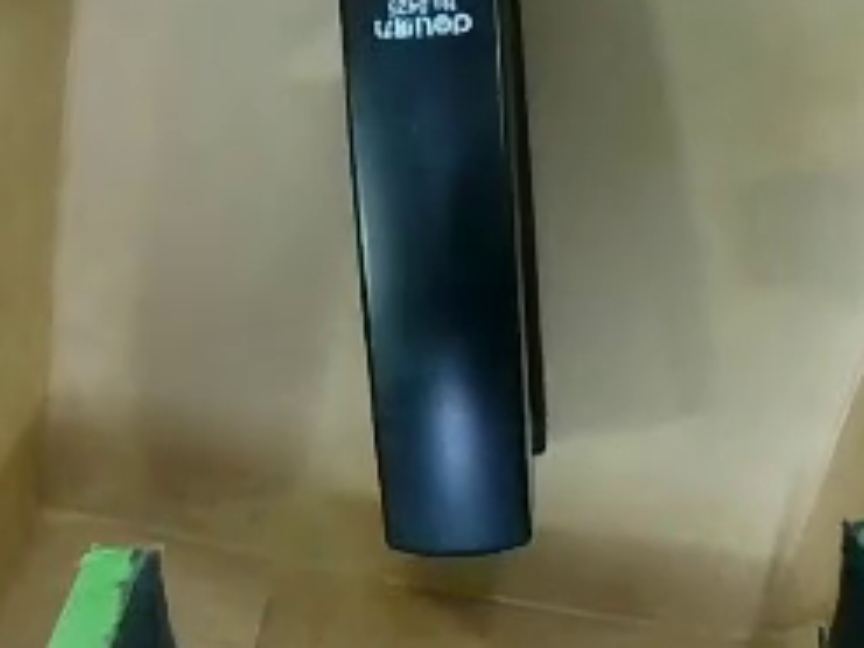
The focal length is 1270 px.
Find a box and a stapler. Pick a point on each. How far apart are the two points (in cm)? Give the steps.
Box: pixel (26, 40), depth: about 22.3 cm
Stapler: pixel (445, 229), depth: about 21.7 cm
Gap in the image plane: about 8.4 cm
Depth gap = 22.3 - 21.7 = 0.6 cm
Straight-line distance = sqrt(gap in the image plane^2 + depth gap^2) = sqrt(8.4^2 + 0.6^2) = 8.4 cm
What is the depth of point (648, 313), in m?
0.266
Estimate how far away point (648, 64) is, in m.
0.247
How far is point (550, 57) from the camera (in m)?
0.247
